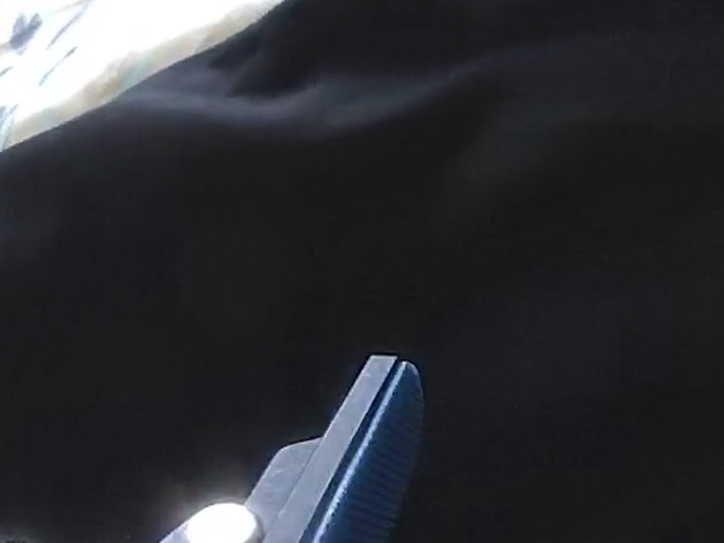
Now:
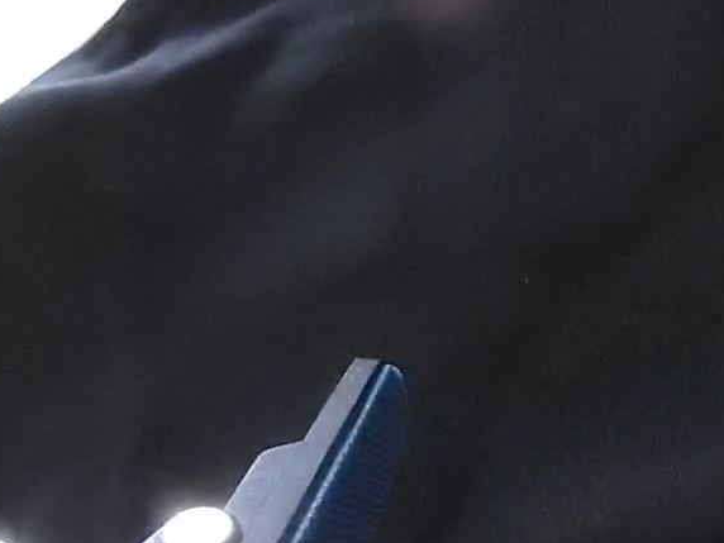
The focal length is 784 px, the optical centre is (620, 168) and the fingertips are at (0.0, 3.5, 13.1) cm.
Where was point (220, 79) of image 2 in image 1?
[404, 145]
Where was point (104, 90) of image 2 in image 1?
[246, 126]
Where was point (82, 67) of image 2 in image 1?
[212, 80]
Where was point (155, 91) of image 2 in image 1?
[315, 140]
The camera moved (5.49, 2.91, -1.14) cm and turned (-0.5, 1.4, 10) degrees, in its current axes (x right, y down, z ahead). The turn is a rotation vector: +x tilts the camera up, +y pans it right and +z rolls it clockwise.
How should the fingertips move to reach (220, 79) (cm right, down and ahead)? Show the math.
Same point in image 1: (404, 145)
Lens distortion: too large to triangulate
Depth ≈ 20.6 cm
Right of the camera ≈ -11.6 cm
Down from the camera ≈ -2.6 cm
From the fingertips = (right, down, depth) − fingertips = (-11.6, -2.6, 20.6) − (0.0, 3.5, 13.1) = (-11.6, -6.1, 7.5) cm
Between the fingers? no
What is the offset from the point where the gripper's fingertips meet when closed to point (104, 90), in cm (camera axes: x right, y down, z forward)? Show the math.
Same point in image 1: (246, 126)
Lens distortion: too large to triangulate
Depth ≈ 20.7 cm
Right of the camera ≈ -16.3 cm
Down from the camera ≈ -2.5 cm
From the fingertips = (right, down, depth) − fingertips = (-16.3, -2.5, 20.7) − (0.0, 3.5, 13.1) = (-16.3, -6.0, 7.6) cm
Between the fingers? no
